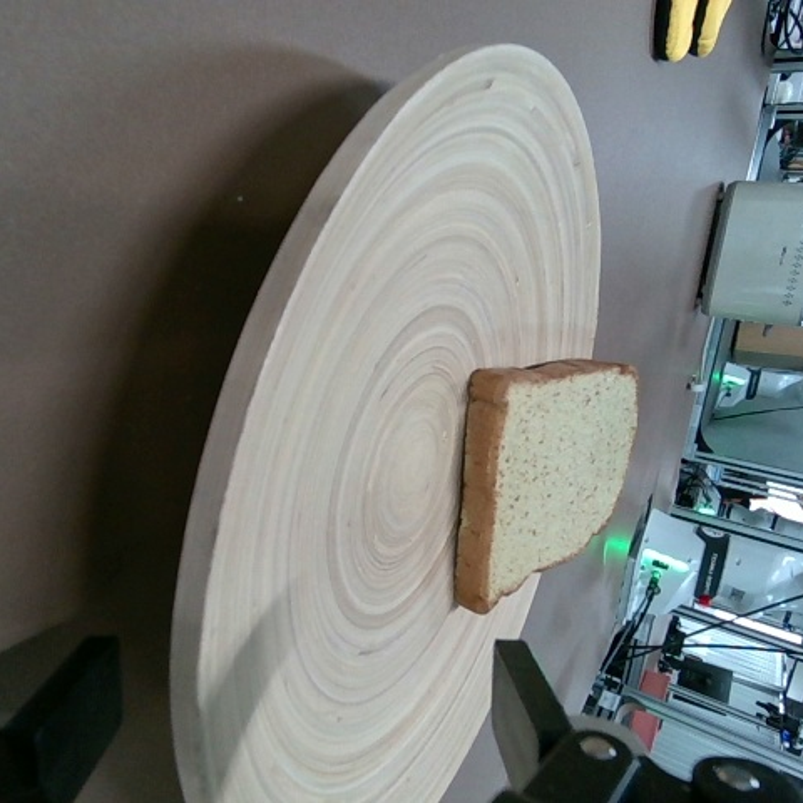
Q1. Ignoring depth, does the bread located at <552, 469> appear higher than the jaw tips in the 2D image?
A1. Yes.

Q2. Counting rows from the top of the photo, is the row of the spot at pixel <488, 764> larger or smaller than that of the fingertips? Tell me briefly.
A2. The row number is larger for the spot at pixel <488, 764>.

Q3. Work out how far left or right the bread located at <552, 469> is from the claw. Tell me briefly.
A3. Should be 11.1 cm right.

